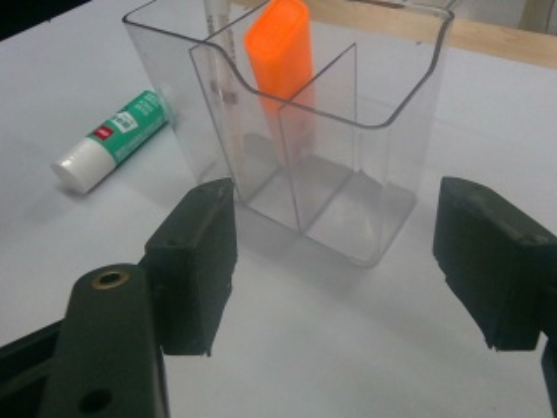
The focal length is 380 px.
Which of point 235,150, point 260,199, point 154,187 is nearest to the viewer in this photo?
point 235,150

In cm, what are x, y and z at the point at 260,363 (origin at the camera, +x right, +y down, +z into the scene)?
(-0.8, 6.7, 16.5)

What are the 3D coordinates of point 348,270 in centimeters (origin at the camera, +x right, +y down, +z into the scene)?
(3.6, 3.1, 18.8)

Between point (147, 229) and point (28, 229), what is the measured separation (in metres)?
0.07

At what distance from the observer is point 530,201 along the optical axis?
0.649 ft

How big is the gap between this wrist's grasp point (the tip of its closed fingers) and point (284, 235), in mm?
97

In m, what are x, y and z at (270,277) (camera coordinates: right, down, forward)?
(-0.004, 0.035, 0.191)

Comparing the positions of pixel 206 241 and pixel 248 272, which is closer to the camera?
pixel 206 241

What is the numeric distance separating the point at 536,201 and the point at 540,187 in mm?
12

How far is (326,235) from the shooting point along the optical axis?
189 millimetres

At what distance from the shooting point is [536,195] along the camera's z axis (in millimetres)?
200

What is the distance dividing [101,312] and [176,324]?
18 mm

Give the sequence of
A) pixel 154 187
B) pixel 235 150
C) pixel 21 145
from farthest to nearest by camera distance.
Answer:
1. pixel 21 145
2. pixel 154 187
3. pixel 235 150

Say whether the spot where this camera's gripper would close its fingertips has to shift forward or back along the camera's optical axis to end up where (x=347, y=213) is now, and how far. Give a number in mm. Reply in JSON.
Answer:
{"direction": "forward", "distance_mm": 52}

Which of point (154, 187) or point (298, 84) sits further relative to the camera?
point (154, 187)

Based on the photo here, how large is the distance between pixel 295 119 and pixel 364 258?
82 mm

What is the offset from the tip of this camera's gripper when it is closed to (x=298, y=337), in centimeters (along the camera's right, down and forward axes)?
(-0.9, 5.1, 5.8)

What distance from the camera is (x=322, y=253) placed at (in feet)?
0.64

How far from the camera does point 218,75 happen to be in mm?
151

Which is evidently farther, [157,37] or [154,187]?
[154,187]

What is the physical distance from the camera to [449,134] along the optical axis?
0.24 m

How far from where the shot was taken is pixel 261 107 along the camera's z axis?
0.15 metres

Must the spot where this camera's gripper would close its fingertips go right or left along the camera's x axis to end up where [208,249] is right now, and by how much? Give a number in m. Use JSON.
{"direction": "left", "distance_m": 0.033}

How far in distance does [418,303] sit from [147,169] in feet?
0.62

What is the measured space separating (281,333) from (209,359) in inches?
1.30

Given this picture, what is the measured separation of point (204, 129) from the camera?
0.622ft

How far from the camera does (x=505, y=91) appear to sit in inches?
10.34
